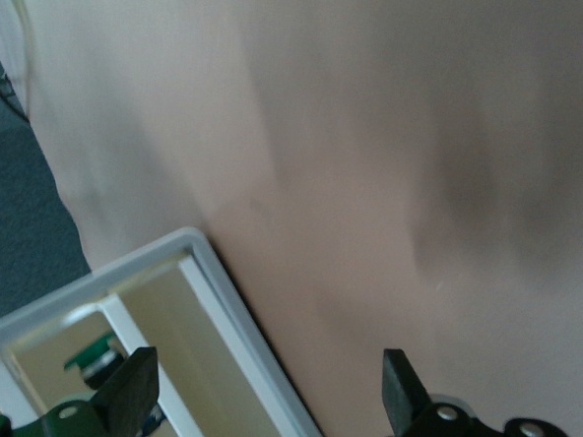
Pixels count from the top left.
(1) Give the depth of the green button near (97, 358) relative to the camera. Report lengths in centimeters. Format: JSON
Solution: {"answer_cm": 27.2}
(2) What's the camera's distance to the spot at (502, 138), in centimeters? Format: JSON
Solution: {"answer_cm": 13.2}
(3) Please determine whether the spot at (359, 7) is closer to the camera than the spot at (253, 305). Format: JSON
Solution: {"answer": true}
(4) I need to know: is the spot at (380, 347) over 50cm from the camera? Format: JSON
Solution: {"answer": false}
